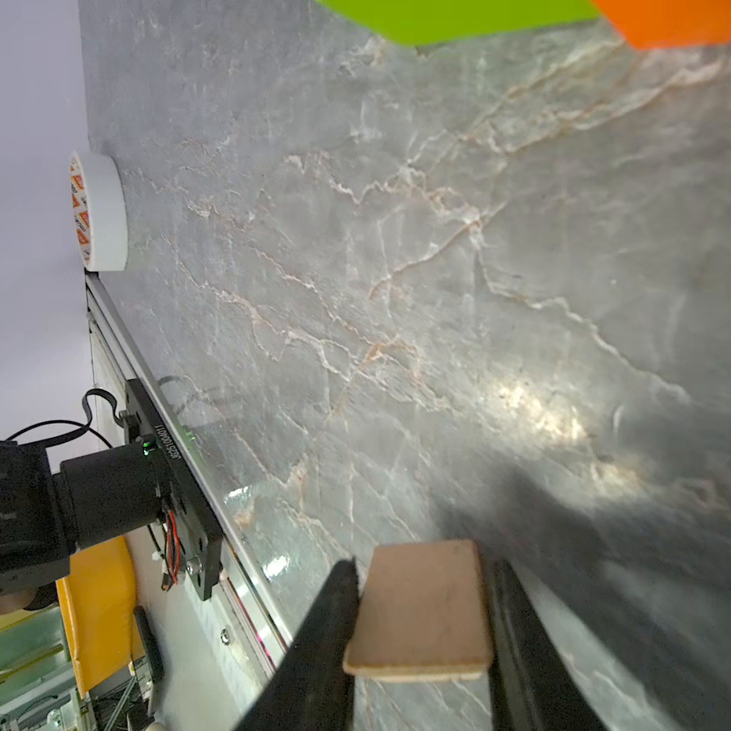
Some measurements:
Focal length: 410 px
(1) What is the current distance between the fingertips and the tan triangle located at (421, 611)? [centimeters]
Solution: 1.3 cm
